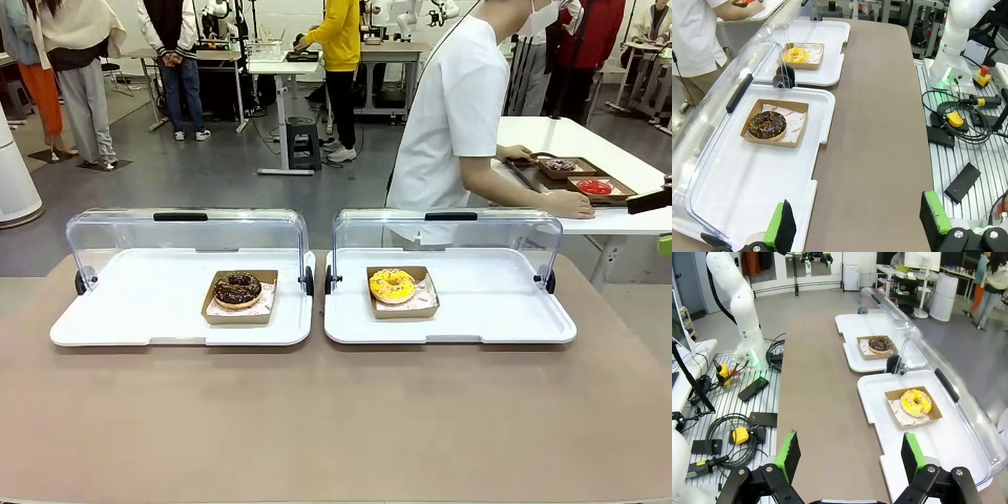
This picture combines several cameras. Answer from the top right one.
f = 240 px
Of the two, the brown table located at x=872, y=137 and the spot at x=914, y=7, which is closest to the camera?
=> Looks like the brown table located at x=872, y=137.
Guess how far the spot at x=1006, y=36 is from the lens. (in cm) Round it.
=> Close to 316 centimeters.
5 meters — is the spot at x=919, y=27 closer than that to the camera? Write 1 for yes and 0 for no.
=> 1
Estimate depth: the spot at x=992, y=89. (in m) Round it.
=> That's 0.97 meters.
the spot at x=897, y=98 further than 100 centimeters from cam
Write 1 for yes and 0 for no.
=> 0
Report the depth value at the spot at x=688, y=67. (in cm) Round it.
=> About 90 centimeters from the camera.
